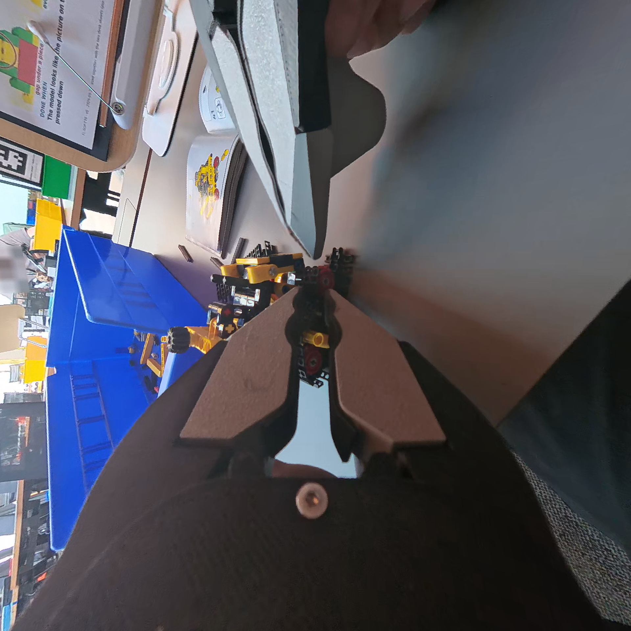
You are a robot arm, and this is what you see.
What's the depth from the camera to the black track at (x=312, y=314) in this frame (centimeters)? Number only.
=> 14.4
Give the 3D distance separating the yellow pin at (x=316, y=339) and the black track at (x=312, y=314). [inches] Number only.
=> 0.6
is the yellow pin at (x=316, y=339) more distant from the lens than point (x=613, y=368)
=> no
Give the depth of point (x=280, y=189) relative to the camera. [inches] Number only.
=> 4.8
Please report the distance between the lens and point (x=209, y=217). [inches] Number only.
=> 10.4
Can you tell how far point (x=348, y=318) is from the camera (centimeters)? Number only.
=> 10.7
